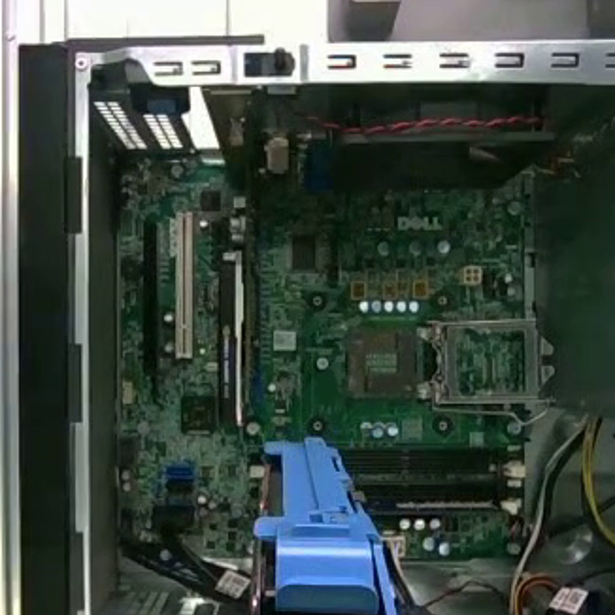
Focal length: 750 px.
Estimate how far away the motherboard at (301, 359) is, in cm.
44.1
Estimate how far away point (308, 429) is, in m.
0.449
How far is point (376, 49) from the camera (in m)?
0.294
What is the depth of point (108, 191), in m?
0.403
